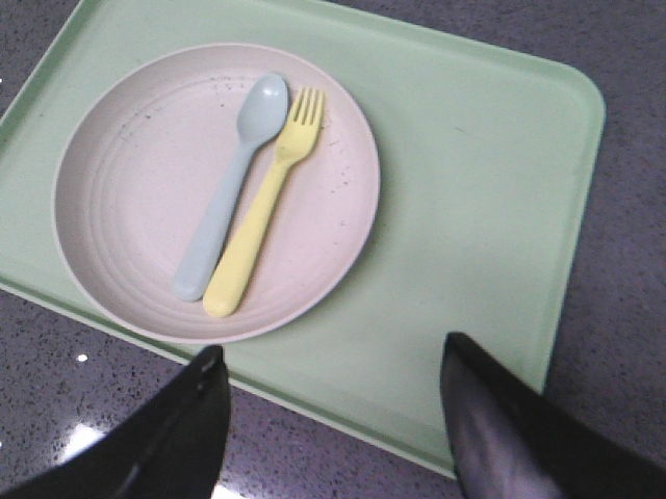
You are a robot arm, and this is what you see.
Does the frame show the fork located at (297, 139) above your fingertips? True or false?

true

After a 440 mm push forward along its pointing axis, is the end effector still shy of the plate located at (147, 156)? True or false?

false

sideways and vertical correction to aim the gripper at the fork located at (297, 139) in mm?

left by 26 mm, then up by 14 mm

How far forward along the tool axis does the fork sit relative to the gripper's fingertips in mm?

235 mm

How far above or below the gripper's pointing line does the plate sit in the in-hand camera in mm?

up by 2 mm

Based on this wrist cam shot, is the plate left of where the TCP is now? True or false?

true

